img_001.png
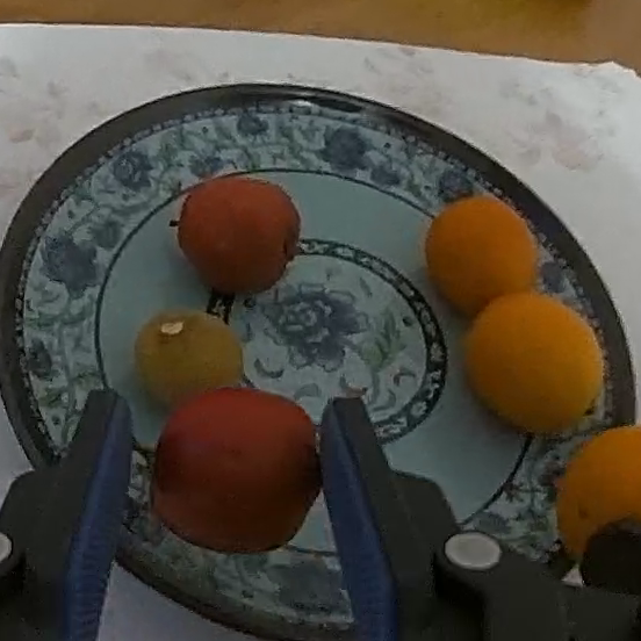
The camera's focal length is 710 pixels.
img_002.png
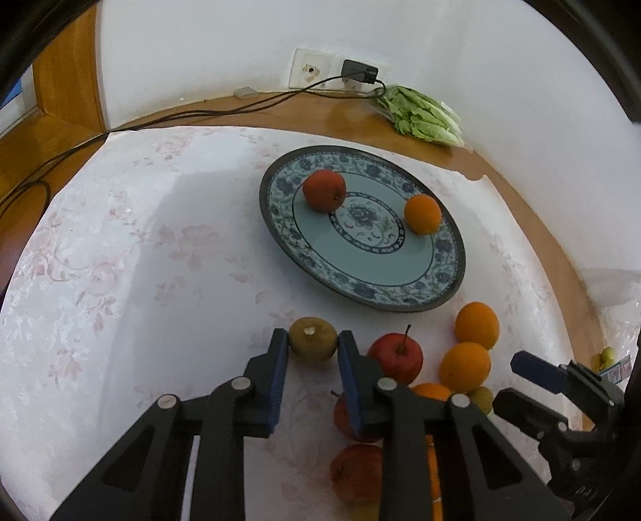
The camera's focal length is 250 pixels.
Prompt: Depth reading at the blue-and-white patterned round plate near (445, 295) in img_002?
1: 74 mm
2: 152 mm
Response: 2

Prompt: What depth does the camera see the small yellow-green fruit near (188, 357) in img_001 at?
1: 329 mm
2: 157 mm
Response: 2

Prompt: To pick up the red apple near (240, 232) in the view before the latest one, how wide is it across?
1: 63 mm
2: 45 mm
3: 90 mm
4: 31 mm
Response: 4

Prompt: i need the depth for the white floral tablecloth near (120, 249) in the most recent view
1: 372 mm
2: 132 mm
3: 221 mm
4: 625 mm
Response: 2

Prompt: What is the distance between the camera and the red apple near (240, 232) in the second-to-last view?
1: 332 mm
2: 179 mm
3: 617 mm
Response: 2

